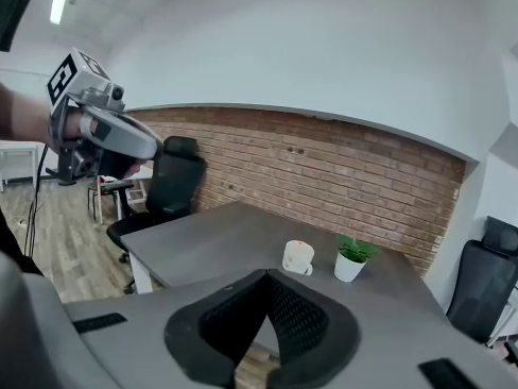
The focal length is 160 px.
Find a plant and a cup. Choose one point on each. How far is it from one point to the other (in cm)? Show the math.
Plant: pixel (355, 250), depth ≈ 50.6 cm
Cup: pixel (298, 253), depth ≈ 51.6 cm
Offset in the image plane ≈ 20.0 cm
Depth offset = 51.6 − 50.6 = 1.0 cm
Straight-line distance = √(offset in the image plane² + depth offset²) = √(20.0² + 1.0²) = 20.0 cm
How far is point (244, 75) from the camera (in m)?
0.922
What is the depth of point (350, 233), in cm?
92.6
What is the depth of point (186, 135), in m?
1.331
